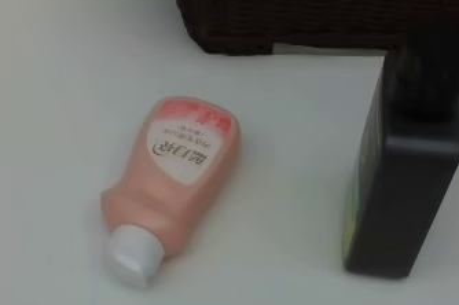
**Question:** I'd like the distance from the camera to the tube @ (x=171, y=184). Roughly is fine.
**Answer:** The tube @ (x=171, y=184) is at a depth of 43 cm.

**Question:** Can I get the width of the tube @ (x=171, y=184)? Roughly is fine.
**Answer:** Edge to edge, the tube @ (x=171, y=184) spans 5 cm.

